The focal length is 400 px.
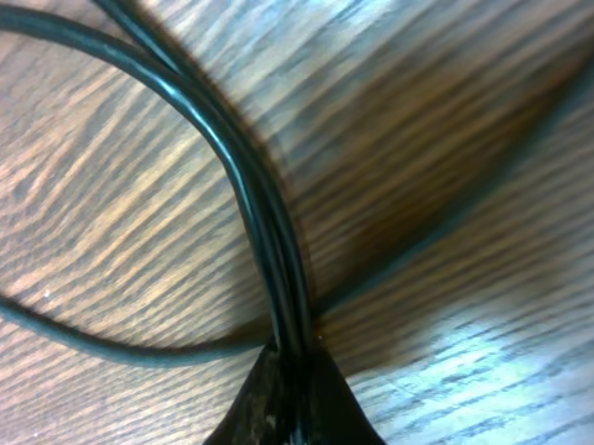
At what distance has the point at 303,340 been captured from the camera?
90 millimetres

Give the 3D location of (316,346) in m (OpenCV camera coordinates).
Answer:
(0.004, 0.028, 0.091)

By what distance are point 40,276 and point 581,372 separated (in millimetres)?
133

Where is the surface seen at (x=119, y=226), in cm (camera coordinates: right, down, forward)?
(-4.3, 0.1, 9.7)

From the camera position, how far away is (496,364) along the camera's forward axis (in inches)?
3.39

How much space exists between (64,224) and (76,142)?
22 mm

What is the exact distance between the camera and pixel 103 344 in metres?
0.112

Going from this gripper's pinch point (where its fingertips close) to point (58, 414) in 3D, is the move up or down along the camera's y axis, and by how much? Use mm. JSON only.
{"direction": "down", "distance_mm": 27}

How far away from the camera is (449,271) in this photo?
0.268ft

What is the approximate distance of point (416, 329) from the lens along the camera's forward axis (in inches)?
3.46

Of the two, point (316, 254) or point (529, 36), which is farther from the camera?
point (316, 254)

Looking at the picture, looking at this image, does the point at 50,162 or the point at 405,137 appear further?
the point at 50,162

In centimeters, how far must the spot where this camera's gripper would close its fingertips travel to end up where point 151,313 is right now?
4.2

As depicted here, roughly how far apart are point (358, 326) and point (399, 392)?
0.066 feet

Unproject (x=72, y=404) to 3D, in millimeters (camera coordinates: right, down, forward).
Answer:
(-69, 56, 125)

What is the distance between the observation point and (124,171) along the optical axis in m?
0.091

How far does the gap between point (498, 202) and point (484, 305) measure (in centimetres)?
2.3

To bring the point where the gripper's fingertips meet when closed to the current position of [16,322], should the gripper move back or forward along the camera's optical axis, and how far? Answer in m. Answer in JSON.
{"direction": "forward", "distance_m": 0.022}

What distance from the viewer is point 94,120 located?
8.9 centimetres

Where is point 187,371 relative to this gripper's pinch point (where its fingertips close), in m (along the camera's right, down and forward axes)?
(-0.032, 0.006, 0.014)

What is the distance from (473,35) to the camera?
66 millimetres

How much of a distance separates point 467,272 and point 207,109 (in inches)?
2.42

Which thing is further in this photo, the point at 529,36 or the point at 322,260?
the point at 322,260

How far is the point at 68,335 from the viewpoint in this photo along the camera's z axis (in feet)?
0.374

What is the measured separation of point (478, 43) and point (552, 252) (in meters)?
0.041
